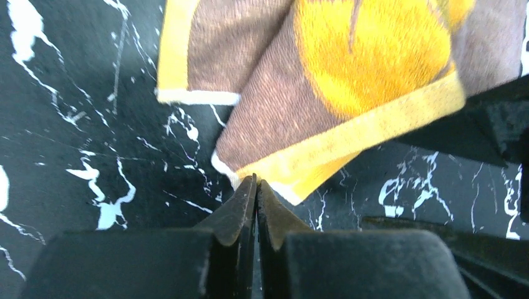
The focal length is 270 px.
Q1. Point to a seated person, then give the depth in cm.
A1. I can't spot any seated person.

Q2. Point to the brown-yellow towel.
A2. (x=281, y=118)

